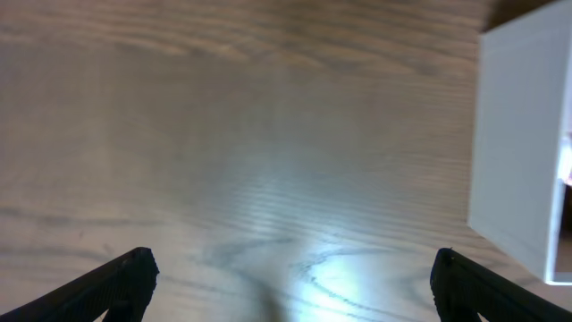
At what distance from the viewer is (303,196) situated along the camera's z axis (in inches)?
12.03

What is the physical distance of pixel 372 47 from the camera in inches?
10.76

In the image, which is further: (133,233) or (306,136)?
(133,233)

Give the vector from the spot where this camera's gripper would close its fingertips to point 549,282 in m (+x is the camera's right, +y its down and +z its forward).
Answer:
(0.179, 0.049, 0.101)

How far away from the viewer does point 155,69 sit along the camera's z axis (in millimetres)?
293

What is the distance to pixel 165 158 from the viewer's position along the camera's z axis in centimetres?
31.0

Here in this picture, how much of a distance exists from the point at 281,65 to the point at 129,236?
10.09 inches

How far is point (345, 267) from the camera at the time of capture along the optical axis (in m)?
0.317

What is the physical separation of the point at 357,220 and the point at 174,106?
0.224m

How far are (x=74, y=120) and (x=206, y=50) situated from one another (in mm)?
165

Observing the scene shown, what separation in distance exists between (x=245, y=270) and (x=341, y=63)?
244 millimetres

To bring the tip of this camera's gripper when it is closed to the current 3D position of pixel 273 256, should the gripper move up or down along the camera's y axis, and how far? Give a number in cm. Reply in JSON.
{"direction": "down", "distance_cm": 7.1}

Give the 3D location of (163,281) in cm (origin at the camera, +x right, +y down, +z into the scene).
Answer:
(-14.7, 14.1, 33.8)

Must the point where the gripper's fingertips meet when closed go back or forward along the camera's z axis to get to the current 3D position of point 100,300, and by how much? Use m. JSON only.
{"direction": "back", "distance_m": 0.024}

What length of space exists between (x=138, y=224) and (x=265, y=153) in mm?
169

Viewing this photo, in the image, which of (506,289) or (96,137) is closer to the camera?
(506,289)

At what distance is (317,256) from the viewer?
1.040ft

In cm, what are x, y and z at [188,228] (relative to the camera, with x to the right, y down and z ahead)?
(-11.2, 7.5, 32.3)

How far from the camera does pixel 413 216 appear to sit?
0.300 metres

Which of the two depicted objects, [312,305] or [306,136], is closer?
[306,136]

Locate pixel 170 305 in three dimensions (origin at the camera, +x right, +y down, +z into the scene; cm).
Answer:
(-14.1, 17.2, 34.4)

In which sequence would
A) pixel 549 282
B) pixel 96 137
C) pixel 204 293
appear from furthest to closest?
pixel 204 293 > pixel 96 137 > pixel 549 282

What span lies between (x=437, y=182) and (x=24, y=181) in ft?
1.490

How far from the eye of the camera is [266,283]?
328mm

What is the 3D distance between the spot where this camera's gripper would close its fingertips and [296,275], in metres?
0.246

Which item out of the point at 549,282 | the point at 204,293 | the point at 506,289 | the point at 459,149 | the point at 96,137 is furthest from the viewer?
the point at 204,293

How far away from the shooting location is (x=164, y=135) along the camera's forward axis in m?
0.306
